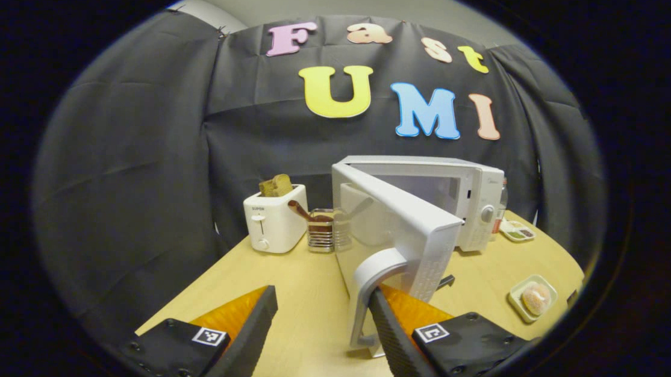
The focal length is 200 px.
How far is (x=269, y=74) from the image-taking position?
2.517ft

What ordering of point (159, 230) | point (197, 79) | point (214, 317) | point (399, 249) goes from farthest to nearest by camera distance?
point (197, 79)
point (159, 230)
point (399, 249)
point (214, 317)

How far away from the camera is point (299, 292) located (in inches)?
13.42

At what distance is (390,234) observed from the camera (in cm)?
15.0

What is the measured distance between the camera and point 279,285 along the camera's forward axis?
14.27 inches

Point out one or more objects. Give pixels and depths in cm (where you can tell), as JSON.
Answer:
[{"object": "white microwave", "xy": [462, 192], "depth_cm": 40.5}, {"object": "donut", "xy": [536, 299]}, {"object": "small dish", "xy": [516, 230]}, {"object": "wooden table", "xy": [306, 343], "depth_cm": 20.6}, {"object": "white toaster", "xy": [274, 224], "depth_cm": 47.1}, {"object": "wire holder", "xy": [323, 227]}]

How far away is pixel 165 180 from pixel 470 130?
1441 mm

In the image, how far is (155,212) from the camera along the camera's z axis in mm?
496

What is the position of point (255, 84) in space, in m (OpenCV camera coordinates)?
(-0.378, -0.600, 0.764)

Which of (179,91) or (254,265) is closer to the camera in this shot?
(254,265)

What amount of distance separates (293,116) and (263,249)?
0.637 meters

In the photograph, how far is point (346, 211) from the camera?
300 millimetres

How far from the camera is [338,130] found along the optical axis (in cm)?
80.6

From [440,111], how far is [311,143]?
66.6 cm

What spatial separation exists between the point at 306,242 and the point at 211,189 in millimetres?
592

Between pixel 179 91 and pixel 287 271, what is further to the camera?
pixel 179 91

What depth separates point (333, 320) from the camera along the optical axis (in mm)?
266

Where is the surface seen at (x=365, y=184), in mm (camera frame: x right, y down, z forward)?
(34, -5, 213)
